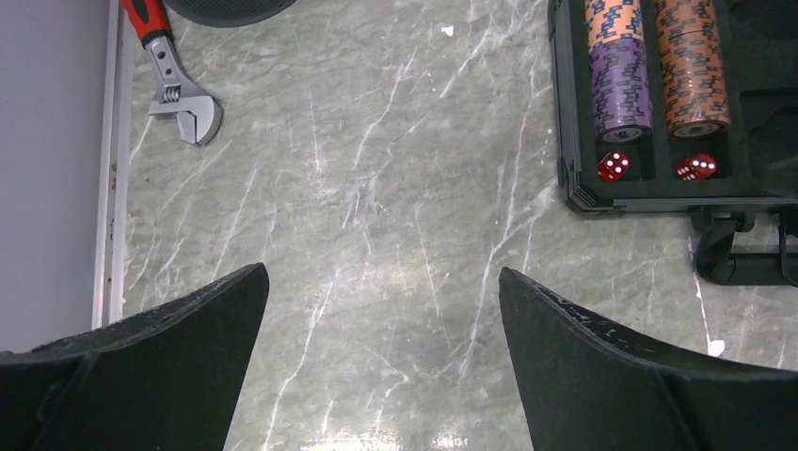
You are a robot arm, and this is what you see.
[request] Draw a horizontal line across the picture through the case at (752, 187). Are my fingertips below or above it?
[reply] below
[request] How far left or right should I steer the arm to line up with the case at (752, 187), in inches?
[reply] right: 10.0 in
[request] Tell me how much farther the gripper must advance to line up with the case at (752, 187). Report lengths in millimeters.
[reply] ~123 mm
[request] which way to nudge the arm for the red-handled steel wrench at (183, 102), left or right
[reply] left
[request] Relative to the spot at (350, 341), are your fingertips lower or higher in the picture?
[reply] higher
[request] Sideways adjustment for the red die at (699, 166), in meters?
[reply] right: 0.227 m
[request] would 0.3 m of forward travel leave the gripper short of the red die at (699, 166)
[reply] no
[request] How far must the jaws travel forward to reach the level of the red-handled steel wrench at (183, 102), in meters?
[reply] ~0.253 m
